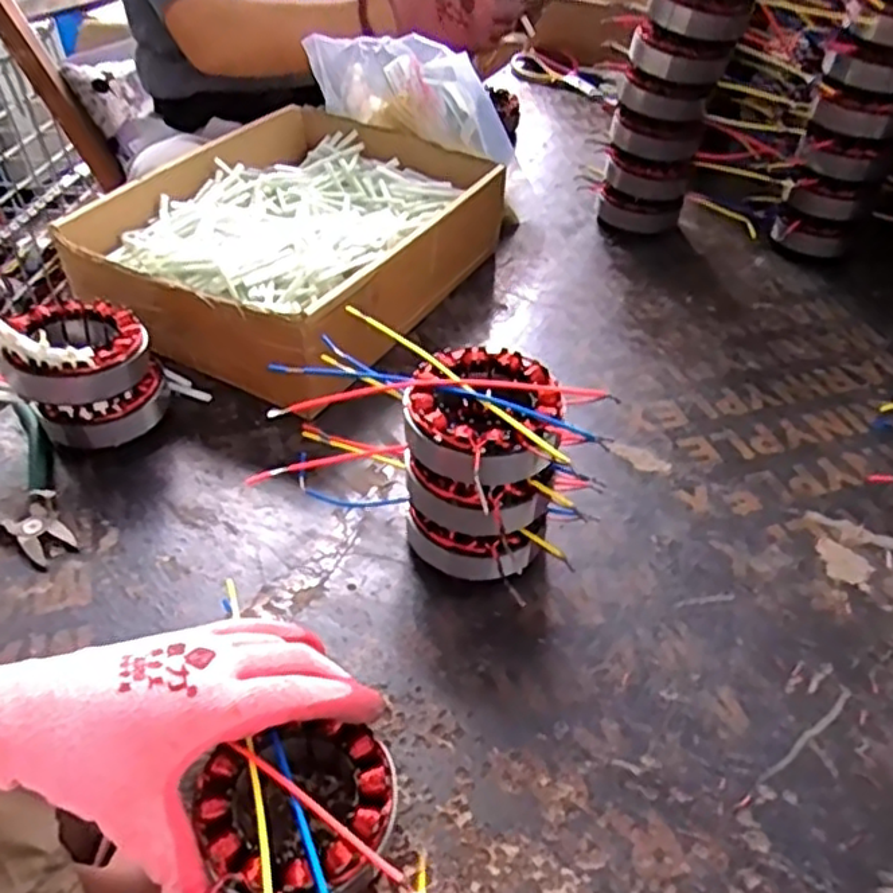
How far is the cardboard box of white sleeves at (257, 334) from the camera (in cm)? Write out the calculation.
Edges: (153, 343), (505, 169)
Actual size ~ 34.5 cm
Apparent size = sqrt((505 - 153)**2 + (343 - 169)**2) = 393 px
Focal length ~ 770 px
Depth = focal length * actual size / apparent size = 770 * 34.5 / 393 = 67.6 cm
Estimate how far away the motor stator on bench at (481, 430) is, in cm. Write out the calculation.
Edges: (403, 407), (564, 407)
Actual size ~ 9.1 cm
Apparent size = 564 - 403 = 161 px
Depth = focal length * actual size / apparent size = 770 * 9.1 / 161 = 43.5 cm
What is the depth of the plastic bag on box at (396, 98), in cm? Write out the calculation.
Edges: (306, 52), (498, 113)
Actual size ~ 19.5 cm
Apparent size = sqrt((498 - 306)**2 + (113 - 52)**2) = 201 px
Depth = focal length * actual size / apparent size = 770 * 19.5 / 201 = 74.7 cm
